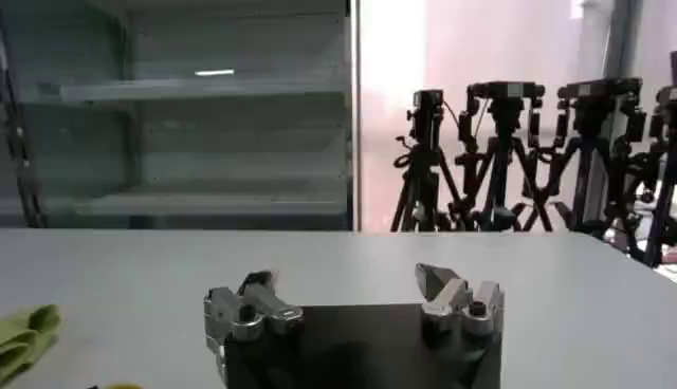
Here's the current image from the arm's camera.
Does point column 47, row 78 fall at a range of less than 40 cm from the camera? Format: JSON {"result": false}
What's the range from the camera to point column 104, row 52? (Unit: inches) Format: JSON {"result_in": 50.3}
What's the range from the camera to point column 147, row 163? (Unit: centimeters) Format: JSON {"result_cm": 145.7}
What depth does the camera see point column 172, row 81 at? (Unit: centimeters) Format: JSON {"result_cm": 103.3}
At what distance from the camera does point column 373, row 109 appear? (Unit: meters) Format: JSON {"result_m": 1.472}
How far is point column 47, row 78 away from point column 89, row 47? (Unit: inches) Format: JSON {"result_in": 8.9}
